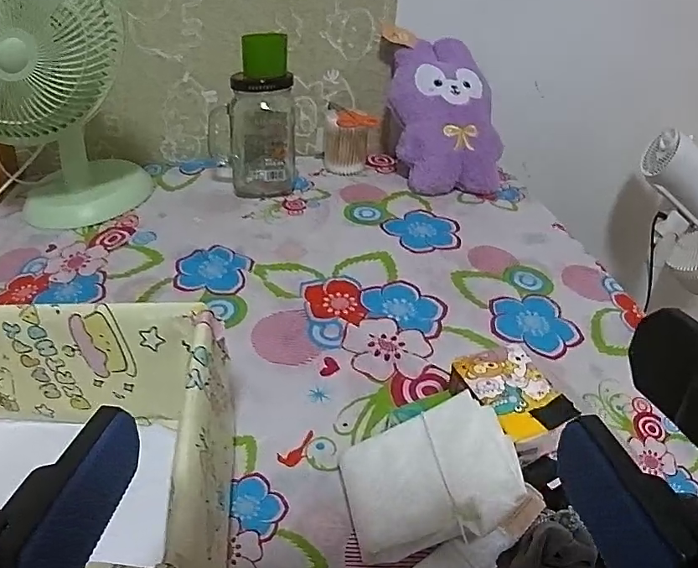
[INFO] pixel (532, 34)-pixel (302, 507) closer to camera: pixel (302, 507)
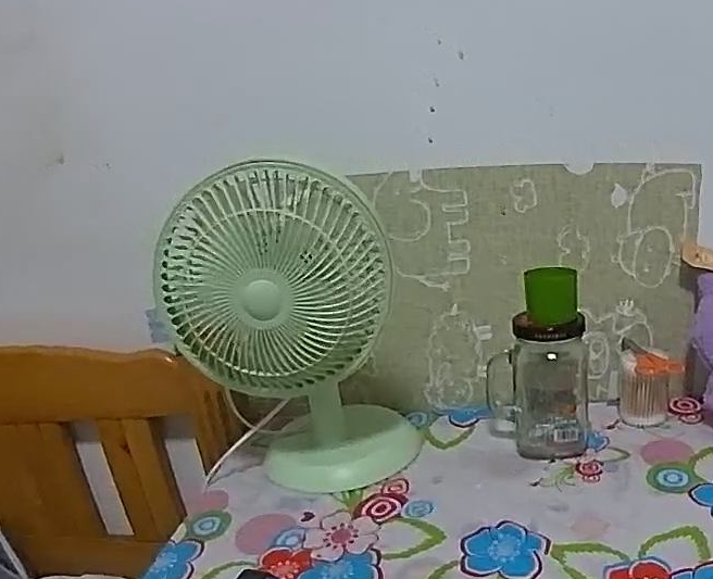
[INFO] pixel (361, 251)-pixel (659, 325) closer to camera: pixel (361, 251)
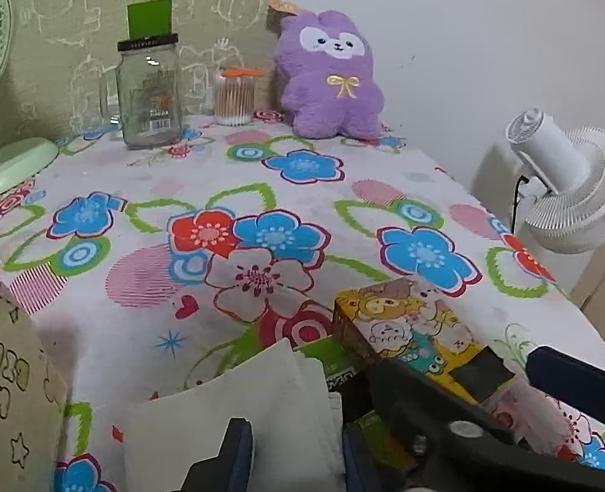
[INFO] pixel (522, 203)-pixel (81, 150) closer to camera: pixel (81, 150)
